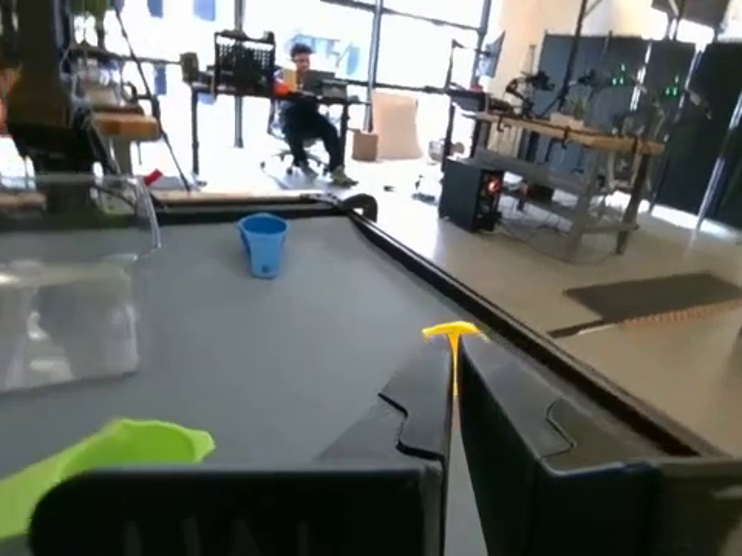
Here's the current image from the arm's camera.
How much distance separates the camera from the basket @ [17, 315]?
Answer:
Approximately 344 mm
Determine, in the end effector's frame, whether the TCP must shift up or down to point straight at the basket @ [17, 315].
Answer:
Down
